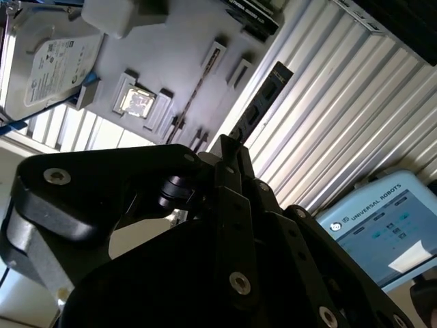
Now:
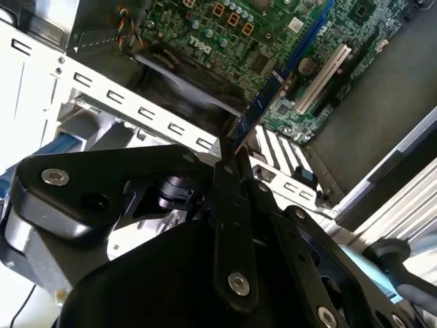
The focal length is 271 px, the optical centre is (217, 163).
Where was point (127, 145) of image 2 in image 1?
[161, 25]
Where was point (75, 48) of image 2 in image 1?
out of view
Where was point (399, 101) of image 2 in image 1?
out of view
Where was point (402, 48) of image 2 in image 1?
out of view
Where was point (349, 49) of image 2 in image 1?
out of view
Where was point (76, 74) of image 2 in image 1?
out of view
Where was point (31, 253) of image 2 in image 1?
on the gripper
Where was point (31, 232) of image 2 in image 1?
on the gripper
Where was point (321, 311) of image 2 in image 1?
on the gripper
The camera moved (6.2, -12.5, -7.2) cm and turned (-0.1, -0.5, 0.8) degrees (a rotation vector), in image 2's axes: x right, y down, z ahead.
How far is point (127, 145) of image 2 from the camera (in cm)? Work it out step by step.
Match in image 1: (161, 25)
Lens distortion: small
With the camera's turn undone = (161, 25) rotated by (0.1, 0.5, -0.8) degrees = (161, 25)
Shift in y = 25 − 145 = -120 px
Pixels from centre = 25 − 163 = -138 px
Depth = (focal length × move down − pixels from centre × move ahead) / shift = (271 × (-12.5) − (-138) × (-7.2)) / (-120) = (-3387.5 − 993.6) / (-120) = -4381.1 / (-120) = 36.5 cm
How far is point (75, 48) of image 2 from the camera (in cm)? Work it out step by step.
Match in image 1: out of view, so can't triangulate
Depth ≈ 18.3 cm
